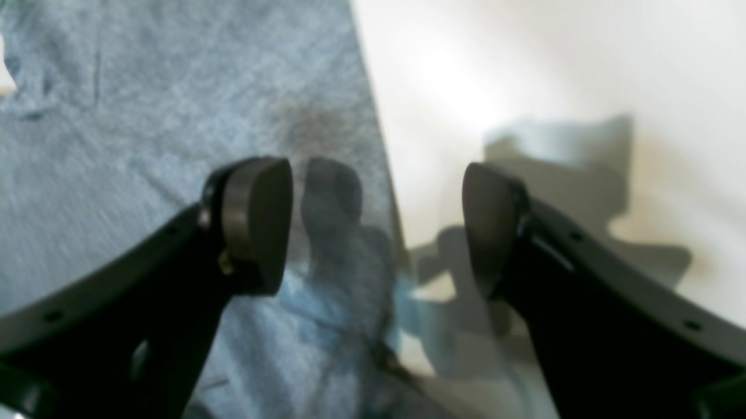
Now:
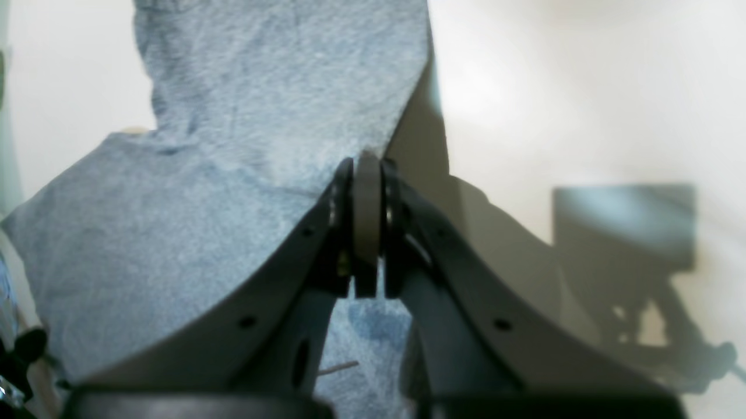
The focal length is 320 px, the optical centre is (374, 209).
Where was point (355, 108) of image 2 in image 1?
[249, 57]
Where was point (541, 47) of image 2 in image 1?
out of view
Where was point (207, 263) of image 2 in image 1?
[97, 251]
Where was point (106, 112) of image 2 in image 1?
out of view
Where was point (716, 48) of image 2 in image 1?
out of view
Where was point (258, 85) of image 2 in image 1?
[121, 22]
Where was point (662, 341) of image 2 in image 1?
hidden
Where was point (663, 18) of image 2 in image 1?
out of view
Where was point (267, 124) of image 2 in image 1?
[140, 77]
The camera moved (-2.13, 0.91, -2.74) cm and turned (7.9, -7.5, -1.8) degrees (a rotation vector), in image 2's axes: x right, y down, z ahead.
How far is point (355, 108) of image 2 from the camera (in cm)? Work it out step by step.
Same point in image 1: (249, 57)
Lens distortion: small
Corrected for the turn = (249, 57) rotated by (-7.9, 7.5, 1.8) degrees = (304, 110)
Disparity in x = 304 − 355 = -51 px
Pixels from centre = 304 − 374 = -70 px
Depth = (focal length × move right − pixels from centre × move ahead) / disparity = (320 × (-2.13) − (-70) × (-2.74)) / (-51) = (-681.6 − 191.8) / (-51) = -873.4 / (-51) = 17.1 cm
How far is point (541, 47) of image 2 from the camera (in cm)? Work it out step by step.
Same point in image 1: out of view, so can't triangulate
Depth by eye ≈ 12.9 cm
